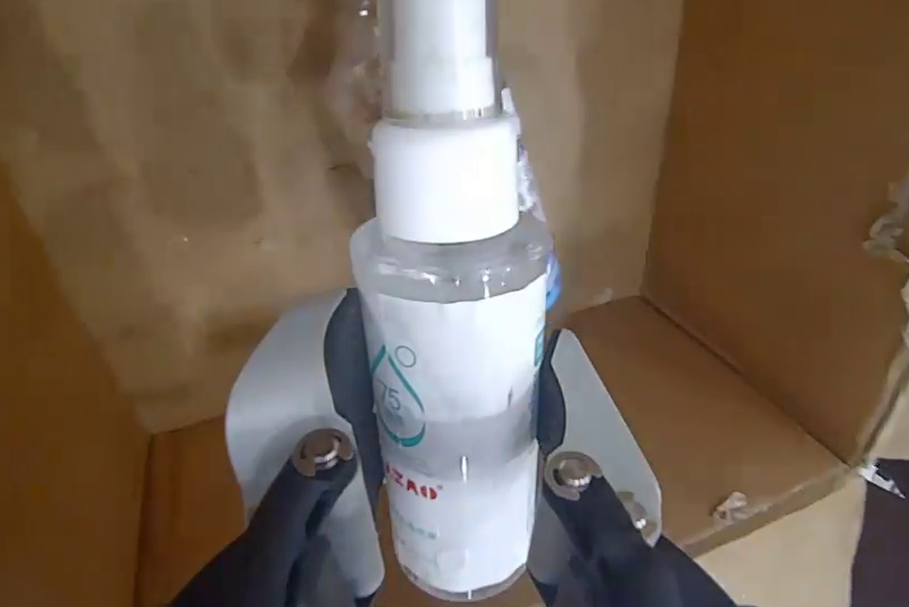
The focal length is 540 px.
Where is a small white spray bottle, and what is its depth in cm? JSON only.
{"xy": [452, 264], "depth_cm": 9.6}
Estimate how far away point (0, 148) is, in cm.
17.9
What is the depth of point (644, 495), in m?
0.092
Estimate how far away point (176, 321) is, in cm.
23.9
